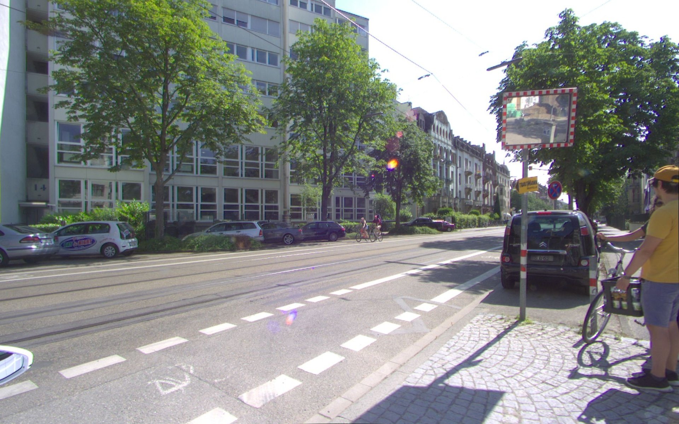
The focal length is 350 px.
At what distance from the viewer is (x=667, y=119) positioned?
21.4m

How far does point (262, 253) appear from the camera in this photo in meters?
15.0

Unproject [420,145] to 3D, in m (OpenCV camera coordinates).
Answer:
(8.62, -7.49, 37.17)

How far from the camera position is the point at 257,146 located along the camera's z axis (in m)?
31.4

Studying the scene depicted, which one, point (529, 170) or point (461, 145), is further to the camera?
point (461, 145)

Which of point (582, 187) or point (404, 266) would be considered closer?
point (404, 266)

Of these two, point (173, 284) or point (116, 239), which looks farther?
point (116, 239)

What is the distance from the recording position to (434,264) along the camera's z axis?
11.3 meters

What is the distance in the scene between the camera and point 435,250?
1635 centimetres

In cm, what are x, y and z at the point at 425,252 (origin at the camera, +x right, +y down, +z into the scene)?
(380, 144, 1543)

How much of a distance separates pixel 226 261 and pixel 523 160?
1224 inches

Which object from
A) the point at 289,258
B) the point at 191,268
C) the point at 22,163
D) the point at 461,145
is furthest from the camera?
the point at 461,145

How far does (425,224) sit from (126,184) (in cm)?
2984

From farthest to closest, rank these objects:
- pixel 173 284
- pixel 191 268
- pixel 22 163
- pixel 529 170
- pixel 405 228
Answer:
pixel 405 228, pixel 529 170, pixel 22 163, pixel 191 268, pixel 173 284

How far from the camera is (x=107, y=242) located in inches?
548

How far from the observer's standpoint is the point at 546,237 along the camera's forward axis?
6.55 m

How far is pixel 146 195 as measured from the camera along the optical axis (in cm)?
2573

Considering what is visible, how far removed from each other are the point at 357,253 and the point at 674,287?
1193 cm

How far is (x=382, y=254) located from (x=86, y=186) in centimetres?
2198

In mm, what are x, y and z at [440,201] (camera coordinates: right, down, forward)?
(16771, -2698, 58233)

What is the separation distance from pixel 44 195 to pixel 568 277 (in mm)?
30012

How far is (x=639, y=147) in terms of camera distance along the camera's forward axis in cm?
2094

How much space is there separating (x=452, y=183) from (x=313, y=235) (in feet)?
169
